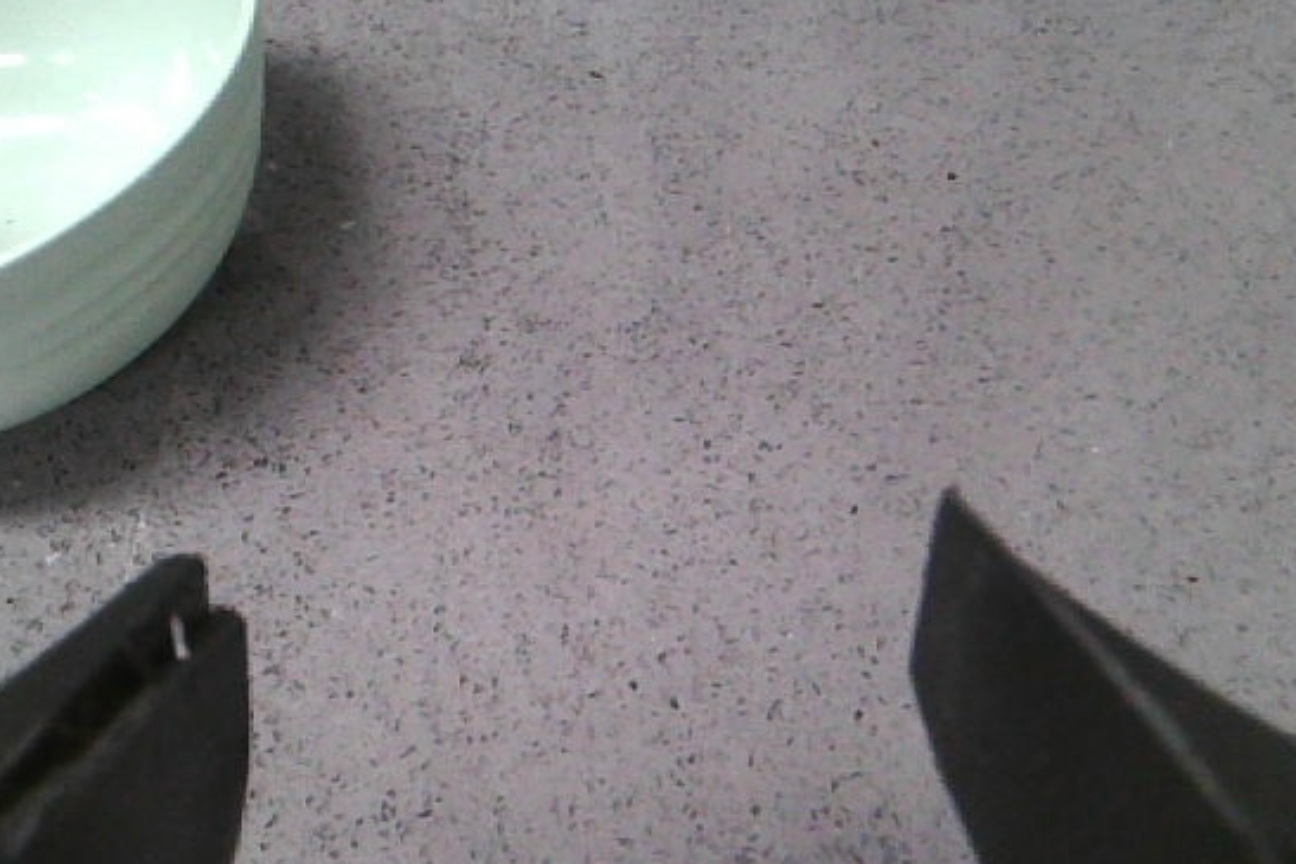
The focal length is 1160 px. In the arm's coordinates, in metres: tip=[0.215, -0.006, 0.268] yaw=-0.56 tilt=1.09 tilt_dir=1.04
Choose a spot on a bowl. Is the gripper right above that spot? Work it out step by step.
Bowl: pixel (13, 126)
Where the gripper would land: below the image
Gap right in the image ≈ -0.186 m
Gap up in the image ≈ 0.246 m
Image right, in the arm's axes = (cos(yaw), sin(yaw)) = (cos(-0.56), sin(-0.56)) = (0.847, -0.531)
Image up, in the arm's axes = (-sin(yaw), cos(yaw)) = (0.531, 0.847)
Move = gap right × image right + gap up × image up = -0.186 × (0.847, -0.531) + 0.246 × (0.531, 0.847) = (-0.027, 0.307) m
Goal = tip + move = (0.215, -0.006) + (-0.027, 0.307) = (0.188, 0.301) m
Length of the move = √((-0.027)² + 0.307²) = 0.308 m
Lined up (within 0.02 m)? 0.308 ≥ 0.02, so no
